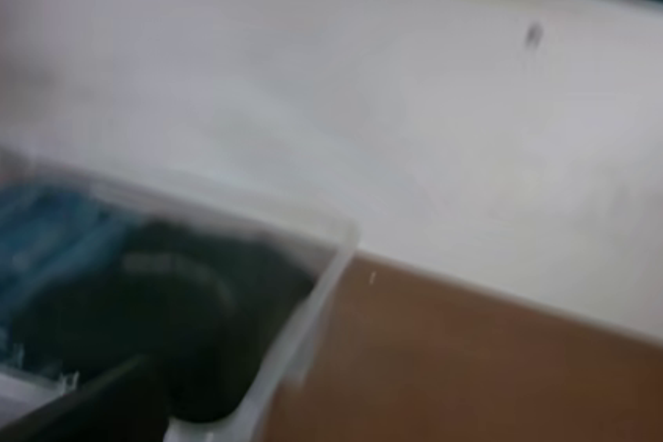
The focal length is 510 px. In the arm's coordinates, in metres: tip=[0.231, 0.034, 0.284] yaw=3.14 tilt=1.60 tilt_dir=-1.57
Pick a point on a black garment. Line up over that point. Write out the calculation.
Black garment: at (188, 303)
Going straight down, the gripper lands: below the picture
Gap right in the picture ≈ -0.112 m
Gap up in the picture ≈ 0.195 m
Picture right, in the arm's axes = (cos(yaw), sin(yaw)) = (cos(3.14), sin(3.14)) = (-1.000, 0.002)
Picture up, in the arm's axes = (-sin(yaw), cos(yaw)) = (-0.002, -1.000)
Move = gap right × picture right + gap up × picture up = -0.112 × (-1.000, 0.002) + 0.195 × (-0.002, -1.000) = (0.112, -0.195) m
New position = tip + move = (0.231, 0.034) + (0.112, -0.195) = (0.343, -0.161) m
Distance to move = √(0.112² + (-0.195)²) = 0.225 m
Already lined up (within 0.02 m)? 0.225 ≥ 0.02, so no
